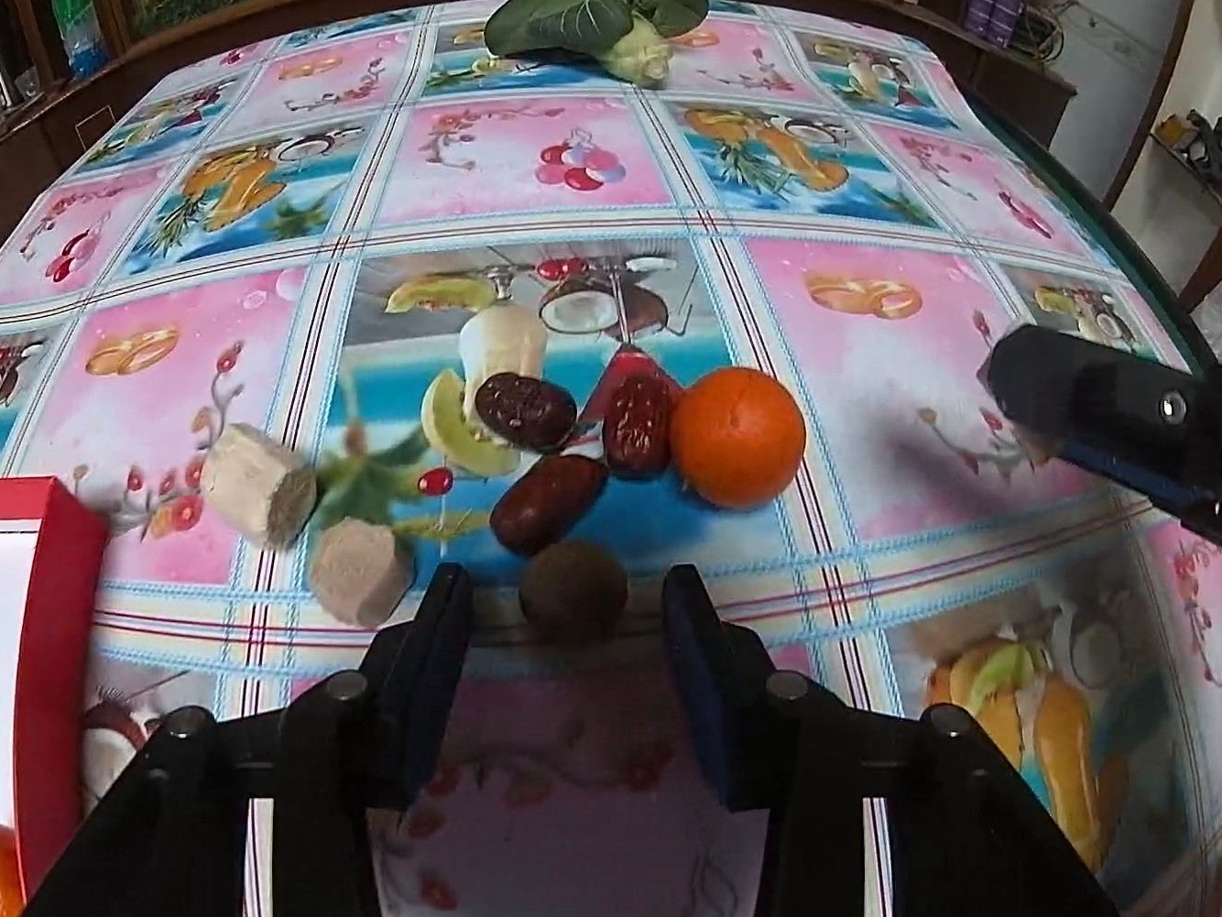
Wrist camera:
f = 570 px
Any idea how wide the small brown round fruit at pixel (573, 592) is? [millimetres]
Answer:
I'd put it at 23 millimetres.
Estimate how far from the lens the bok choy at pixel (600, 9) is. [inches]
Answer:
About 10.6 inches from the camera.
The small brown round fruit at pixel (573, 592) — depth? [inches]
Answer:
Estimated at 4.3 inches.
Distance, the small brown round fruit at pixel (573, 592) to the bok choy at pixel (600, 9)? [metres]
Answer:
Approximately 0.326 metres.
